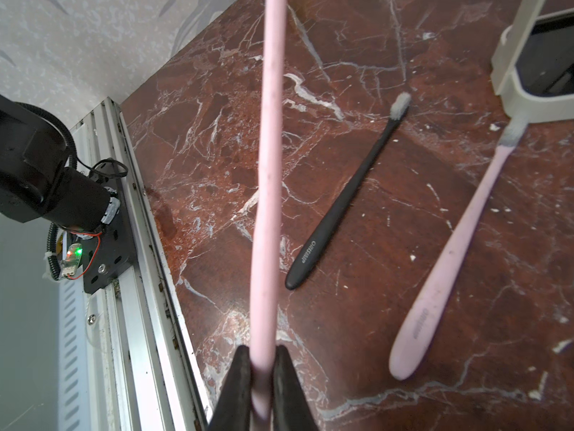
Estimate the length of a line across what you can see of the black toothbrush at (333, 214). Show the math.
Real size ≈ 18.4 cm
Opposite edges: (288, 289), (408, 93)
Apparent size = √((408 - 288)² + (289 - 93)²) = 230 px
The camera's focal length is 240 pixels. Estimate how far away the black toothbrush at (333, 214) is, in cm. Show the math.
Distance from the camera = focal length × real size / apparent size = 240 × 18.4 / 230 = 19.2 cm
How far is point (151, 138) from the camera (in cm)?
37.7
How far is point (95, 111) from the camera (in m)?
0.514
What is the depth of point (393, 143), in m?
0.210
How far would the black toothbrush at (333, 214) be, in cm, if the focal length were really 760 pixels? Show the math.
Distance from the camera = focal length × real size / apparent size = 760 × 18.4 / 230 = 60.8 cm
